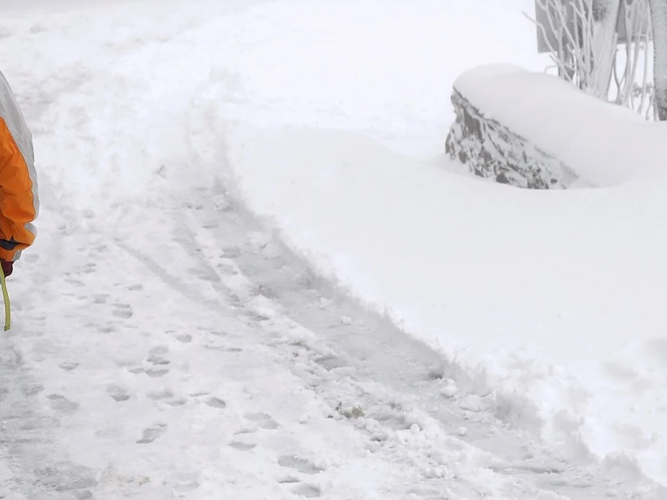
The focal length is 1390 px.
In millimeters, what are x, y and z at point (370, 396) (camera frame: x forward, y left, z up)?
(5078, -133, -528)

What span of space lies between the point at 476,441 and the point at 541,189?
2.47 meters

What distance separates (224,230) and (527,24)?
954 centimetres

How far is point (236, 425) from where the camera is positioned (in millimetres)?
4787

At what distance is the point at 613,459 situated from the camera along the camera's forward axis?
4.35 metres

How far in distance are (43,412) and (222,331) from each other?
1122mm

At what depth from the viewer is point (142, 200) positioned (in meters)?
8.25

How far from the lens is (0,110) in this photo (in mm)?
3492

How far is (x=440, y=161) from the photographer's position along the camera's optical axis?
8.99 meters

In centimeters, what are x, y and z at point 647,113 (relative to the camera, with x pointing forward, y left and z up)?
(893, -197, 86)

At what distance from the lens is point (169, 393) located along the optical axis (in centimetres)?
511

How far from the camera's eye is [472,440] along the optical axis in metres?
4.65

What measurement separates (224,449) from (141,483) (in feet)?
1.18

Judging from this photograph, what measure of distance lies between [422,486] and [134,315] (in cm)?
216

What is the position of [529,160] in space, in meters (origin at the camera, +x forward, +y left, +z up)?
(7.32, -1.02, 0.47)

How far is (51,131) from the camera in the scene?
10.0 metres

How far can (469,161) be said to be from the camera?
8.42 meters

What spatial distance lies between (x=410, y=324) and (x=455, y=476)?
136 cm
